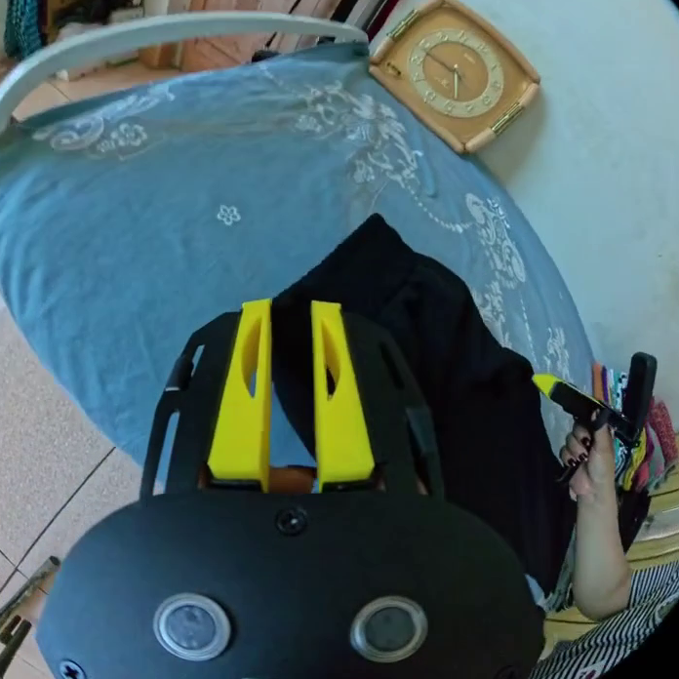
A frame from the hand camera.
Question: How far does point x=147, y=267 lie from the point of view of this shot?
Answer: Approximately 19.4 centimeters.

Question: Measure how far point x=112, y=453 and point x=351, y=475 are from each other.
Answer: Approximately 84.7 centimeters.

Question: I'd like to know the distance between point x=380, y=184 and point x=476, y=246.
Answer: Approximately 25.0 centimeters.

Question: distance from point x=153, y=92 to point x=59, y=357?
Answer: Approximately 37.9 centimeters.

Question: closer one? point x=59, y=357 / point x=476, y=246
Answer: Point x=59, y=357.

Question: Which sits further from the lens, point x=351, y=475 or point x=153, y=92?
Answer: Point x=153, y=92.

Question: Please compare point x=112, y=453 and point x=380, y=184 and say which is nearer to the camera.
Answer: Point x=380, y=184.

